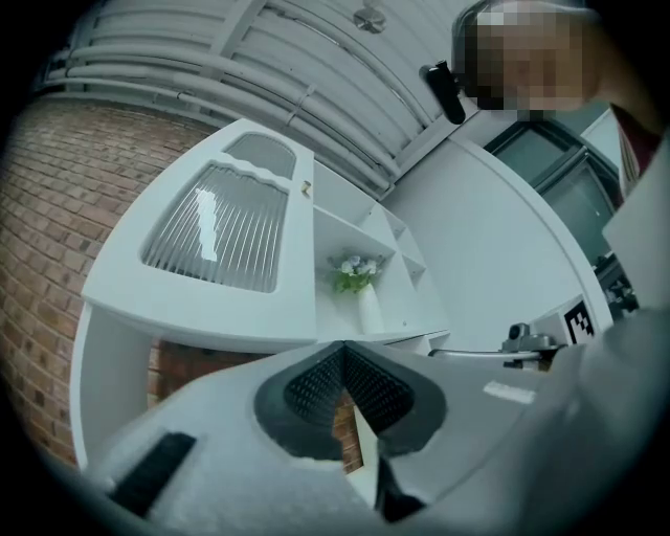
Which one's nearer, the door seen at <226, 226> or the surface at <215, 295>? The surface at <215, 295>.
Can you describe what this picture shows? A fisheye view past a gripper shows a white cabinet with a ribbed glass door and a vase of flowers on its shelf, beside a brick-patterned surface, with a person whose face is blurred at the upper right.
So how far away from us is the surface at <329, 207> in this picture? 74.8 cm.
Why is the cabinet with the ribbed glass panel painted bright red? The cabinet is not red; it is white.
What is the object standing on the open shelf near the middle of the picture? It is a white vase holding flowers with green leaves.
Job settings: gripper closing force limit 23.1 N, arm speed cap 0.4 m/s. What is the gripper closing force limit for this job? The gripper closing force limit is 23.1 N.
